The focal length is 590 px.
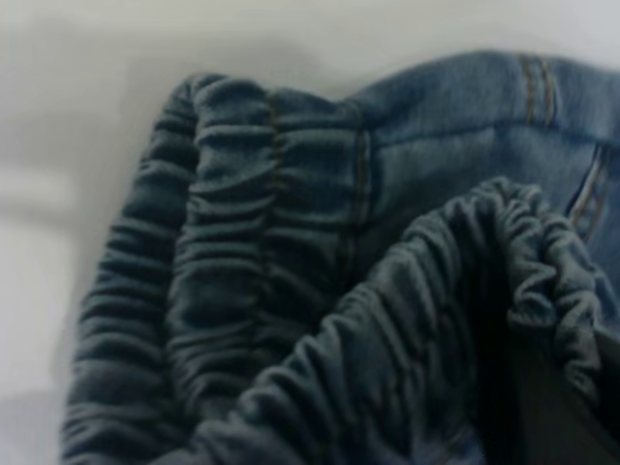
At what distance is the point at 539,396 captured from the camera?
9.8cm

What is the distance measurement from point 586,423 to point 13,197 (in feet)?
0.45

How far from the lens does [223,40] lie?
16.5 cm

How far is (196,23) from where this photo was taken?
0.535 feet

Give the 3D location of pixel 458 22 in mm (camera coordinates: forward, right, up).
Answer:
(184, 44, 67)

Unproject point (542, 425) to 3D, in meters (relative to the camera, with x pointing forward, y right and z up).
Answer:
(0.091, 0.034, -0.028)

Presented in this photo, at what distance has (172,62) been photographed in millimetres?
162

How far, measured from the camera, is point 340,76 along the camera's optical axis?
174mm

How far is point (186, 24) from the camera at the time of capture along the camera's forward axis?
0.16 metres

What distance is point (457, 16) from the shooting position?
0.18 metres

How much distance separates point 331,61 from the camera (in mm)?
173

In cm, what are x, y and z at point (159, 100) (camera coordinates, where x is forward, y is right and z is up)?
(16.1, -4.2, 3.8)

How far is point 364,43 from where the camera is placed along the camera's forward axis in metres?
0.18
